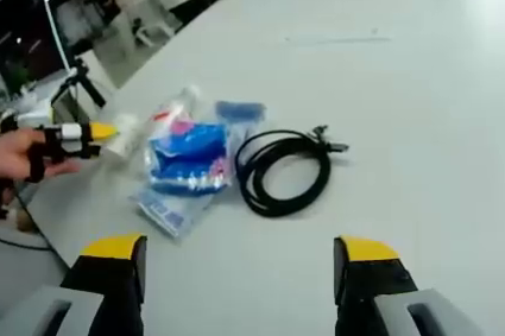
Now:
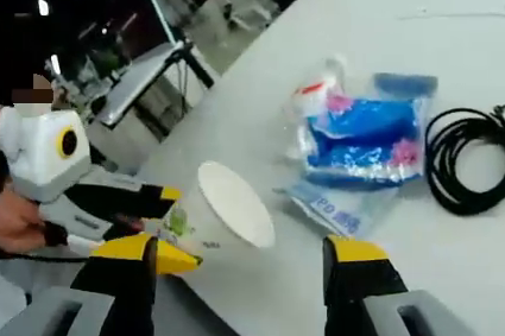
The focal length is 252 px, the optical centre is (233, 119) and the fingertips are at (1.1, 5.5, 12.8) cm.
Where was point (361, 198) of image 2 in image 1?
[186, 203]
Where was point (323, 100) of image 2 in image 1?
[168, 125]
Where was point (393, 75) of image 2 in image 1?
[229, 103]
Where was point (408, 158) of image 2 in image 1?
[221, 171]
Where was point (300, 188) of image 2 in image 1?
[144, 194]
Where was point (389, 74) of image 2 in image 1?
[225, 102]
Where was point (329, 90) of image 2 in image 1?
[176, 117]
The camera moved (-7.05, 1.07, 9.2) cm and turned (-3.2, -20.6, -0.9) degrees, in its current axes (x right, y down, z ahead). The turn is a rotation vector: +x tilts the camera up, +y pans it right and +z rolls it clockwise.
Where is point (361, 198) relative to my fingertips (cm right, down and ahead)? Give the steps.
Match in image 1: (186, 203)
Lens distortion: too large to triangulate
Depth ≈ 20.7 cm
Right of the camera ≈ 12.1 cm
Down from the camera ≈ 7.5 cm
Offset = (right, down, depth) - fingertips = (12.1, 7.5, 20.7) - (1.1, 5.5, 12.8) = (11.0, 2.0, 7.9) cm
Between the fingers? no
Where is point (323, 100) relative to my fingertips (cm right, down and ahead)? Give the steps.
Match in image 1: (168, 125)
Lens distortion: too large to triangulate
Depth ≈ 29.1 cm
Right of the camera ≈ 11.0 cm
Down from the camera ≈ -2.3 cm
Offset = (right, down, depth) - fingertips = (11.0, -2.3, 29.1) - (1.1, 5.5, 12.8) = (9.9, -7.8, 16.3) cm
Between the fingers? no
